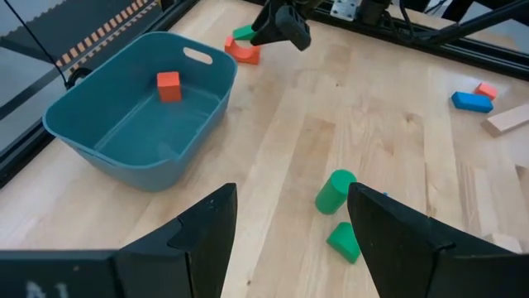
Prompt: If a detector's box slid from the green cylinder at x=331, y=197 onto the red block at x=168, y=79 by mistake, did it slide right or left?
Response: left

Prompt: If the red block at x=168, y=79 were turned to face toward the green cylinder at x=331, y=197, which way would it face in the image, left or right?
Response: right

